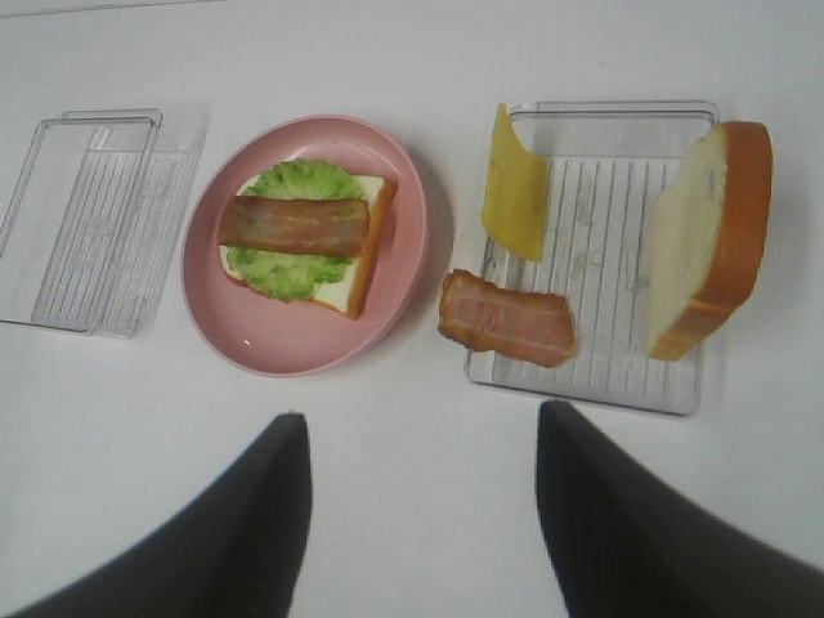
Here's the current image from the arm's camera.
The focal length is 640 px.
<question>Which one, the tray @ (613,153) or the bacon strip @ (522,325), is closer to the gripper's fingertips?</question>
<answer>The bacon strip.</answer>
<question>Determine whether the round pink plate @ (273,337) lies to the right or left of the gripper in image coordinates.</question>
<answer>Left.</answer>
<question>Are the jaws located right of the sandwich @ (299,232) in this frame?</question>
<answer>Yep.</answer>
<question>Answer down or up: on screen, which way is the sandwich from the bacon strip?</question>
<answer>Up.</answer>
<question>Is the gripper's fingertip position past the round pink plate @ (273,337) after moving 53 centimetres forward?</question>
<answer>Yep.</answer>
